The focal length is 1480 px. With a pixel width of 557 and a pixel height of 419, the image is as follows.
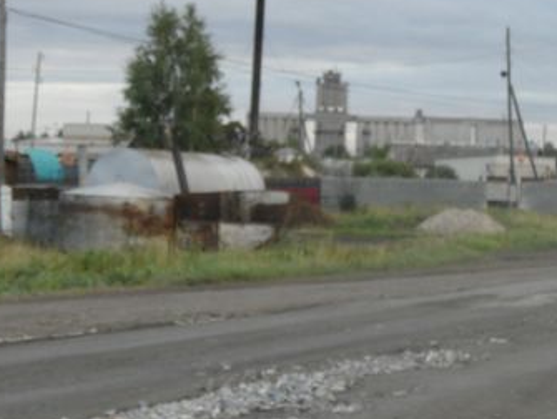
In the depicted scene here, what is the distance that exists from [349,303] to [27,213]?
15243mm

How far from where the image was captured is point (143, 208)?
32829 millimetres

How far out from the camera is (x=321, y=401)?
11.9 metres

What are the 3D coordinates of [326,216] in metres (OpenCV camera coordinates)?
(1.79, 0.28, 55.11)

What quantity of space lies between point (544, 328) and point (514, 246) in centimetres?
2226

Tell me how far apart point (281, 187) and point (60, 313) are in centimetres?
4300

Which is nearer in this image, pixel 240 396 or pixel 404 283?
pixel 240 396

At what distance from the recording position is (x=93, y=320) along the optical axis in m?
18.8

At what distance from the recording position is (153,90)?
2677 inches

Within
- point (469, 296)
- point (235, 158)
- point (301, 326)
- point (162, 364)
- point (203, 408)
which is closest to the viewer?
point (203, 408)

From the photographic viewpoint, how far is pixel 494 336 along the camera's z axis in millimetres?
16289

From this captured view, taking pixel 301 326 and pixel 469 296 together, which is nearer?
pixel 301 326

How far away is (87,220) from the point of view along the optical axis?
33.1m

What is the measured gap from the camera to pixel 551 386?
12768 millimetres

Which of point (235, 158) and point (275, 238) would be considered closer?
point (275, 238)

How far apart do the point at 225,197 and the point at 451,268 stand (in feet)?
21.0

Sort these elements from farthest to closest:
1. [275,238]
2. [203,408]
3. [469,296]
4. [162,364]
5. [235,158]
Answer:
1. [235,158]
2. [275,238]
3. [469,296]
4. [162,364]
5. [203,408]

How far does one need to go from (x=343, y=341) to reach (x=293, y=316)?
325 centimetres

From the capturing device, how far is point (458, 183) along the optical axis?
73.6 metres

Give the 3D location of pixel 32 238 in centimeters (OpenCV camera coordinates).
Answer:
(-551, 67, 3413)

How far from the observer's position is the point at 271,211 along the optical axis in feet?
117

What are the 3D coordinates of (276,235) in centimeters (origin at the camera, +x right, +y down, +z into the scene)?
(-3, 61, 3533)

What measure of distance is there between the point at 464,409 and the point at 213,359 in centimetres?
354
